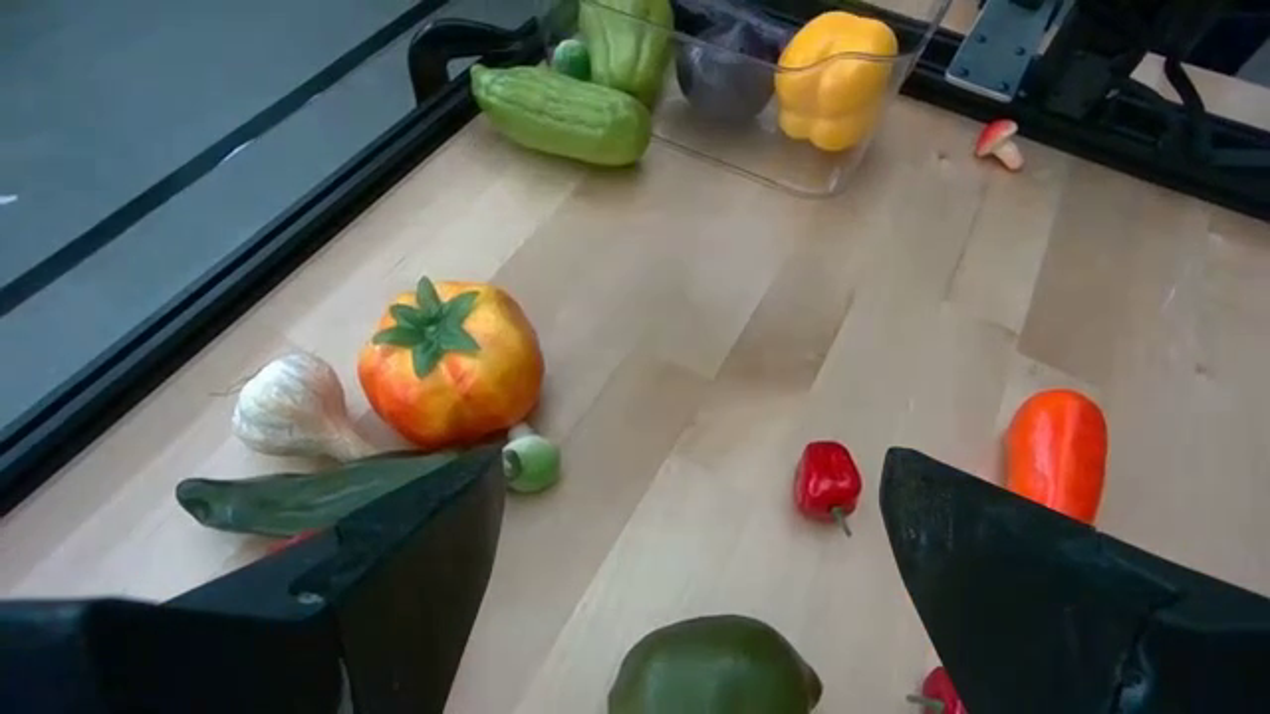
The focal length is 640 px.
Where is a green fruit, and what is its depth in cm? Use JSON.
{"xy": [717, 665], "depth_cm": 22.4}
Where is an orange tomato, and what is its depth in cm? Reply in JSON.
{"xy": [451, 356], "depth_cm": 27.1}
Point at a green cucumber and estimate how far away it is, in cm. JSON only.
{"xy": [562, 116], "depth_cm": 40.1}
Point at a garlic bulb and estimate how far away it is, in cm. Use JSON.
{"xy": [292, 423], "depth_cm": 28.0}
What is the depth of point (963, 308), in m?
0.377
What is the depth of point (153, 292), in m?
1.406
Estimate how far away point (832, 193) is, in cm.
42.8
